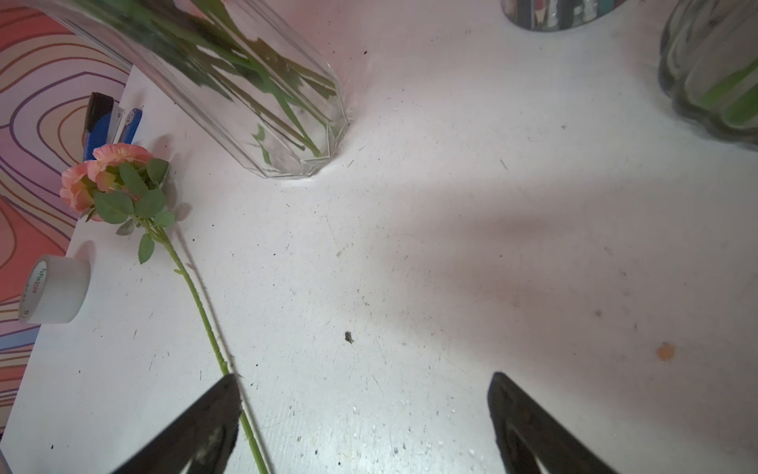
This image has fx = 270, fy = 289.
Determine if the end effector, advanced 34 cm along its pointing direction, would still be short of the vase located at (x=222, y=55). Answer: no
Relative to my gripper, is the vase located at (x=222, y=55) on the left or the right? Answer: My answer: left.
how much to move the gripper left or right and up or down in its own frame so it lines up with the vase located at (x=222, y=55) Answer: It's 9.6 cm to the left and 11.0 cm up.
